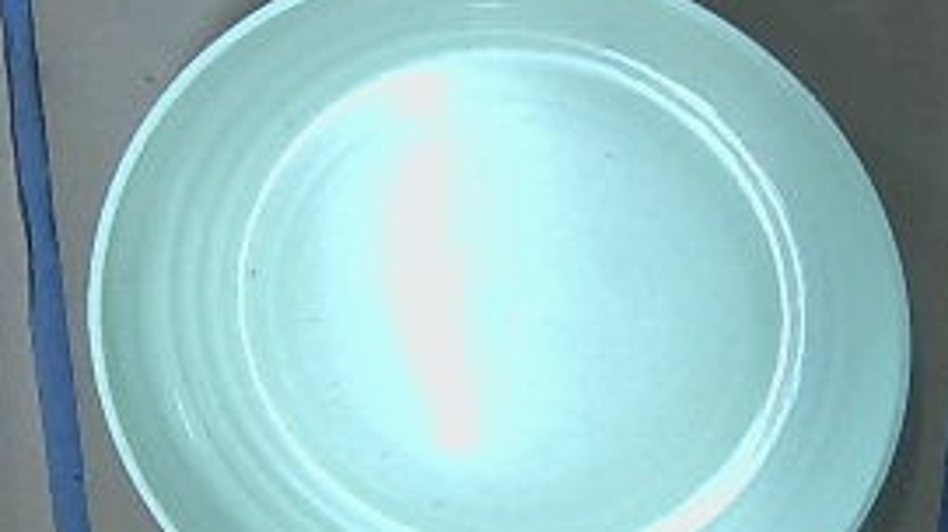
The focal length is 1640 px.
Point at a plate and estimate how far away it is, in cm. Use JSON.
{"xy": [501, 313], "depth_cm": 40.7}
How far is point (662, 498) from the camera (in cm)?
42.0
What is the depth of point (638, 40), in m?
0.372
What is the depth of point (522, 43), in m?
0.377
